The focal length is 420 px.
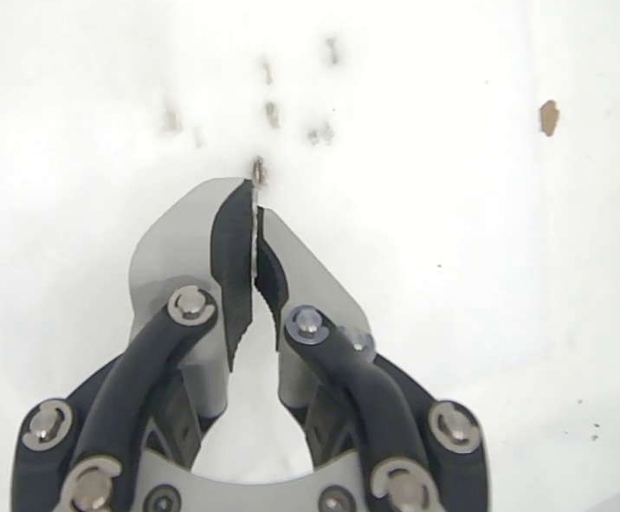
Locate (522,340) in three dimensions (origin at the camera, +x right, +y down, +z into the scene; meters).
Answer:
(0.097, 0.039, 0.203)

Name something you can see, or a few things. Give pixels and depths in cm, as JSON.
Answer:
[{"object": "thin metal key", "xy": [255, 233], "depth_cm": 11.6}]

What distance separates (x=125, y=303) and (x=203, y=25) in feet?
0.29

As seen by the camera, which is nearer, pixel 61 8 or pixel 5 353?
pixel 61 8

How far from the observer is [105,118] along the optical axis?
111mm

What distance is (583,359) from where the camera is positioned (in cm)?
22.5

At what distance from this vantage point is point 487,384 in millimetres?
203

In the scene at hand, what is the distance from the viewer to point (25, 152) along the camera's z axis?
106 mm

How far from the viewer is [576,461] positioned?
0.25 m

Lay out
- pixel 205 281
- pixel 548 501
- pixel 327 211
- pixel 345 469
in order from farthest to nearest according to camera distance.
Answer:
pixel 548 501
pixel 327 211
pixel 205 281
pixel 345 469

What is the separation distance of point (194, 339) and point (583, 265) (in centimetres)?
19.5

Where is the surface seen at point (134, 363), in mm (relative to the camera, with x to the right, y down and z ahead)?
(-33, 20, 76)

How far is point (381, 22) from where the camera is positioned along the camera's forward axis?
0.13 m

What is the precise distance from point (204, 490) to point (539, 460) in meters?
0.23

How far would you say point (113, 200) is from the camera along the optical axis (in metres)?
0.12

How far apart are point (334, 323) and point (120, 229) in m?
0.07

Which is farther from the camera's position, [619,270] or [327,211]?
[619,270]

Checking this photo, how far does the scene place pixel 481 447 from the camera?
0.253 ft
